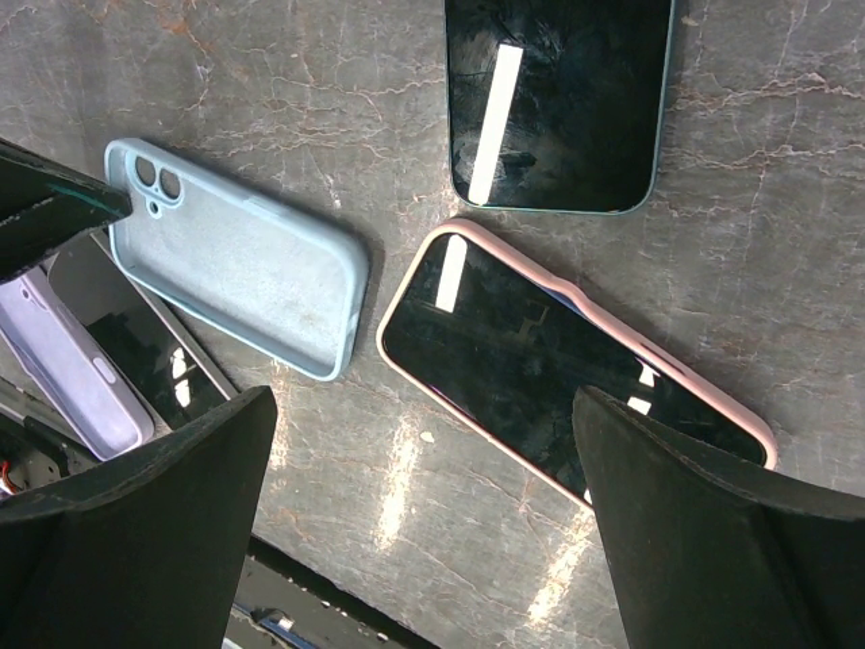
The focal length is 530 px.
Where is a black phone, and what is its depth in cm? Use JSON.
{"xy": [557, 80], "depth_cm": 16.8}
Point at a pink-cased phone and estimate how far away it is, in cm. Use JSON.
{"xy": [481, 237], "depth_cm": 19.6}
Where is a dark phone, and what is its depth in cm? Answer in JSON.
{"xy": [503, 348], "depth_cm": 21.0}
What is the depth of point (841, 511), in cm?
6.3
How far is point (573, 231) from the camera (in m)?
0.192
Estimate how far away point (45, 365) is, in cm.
37.6
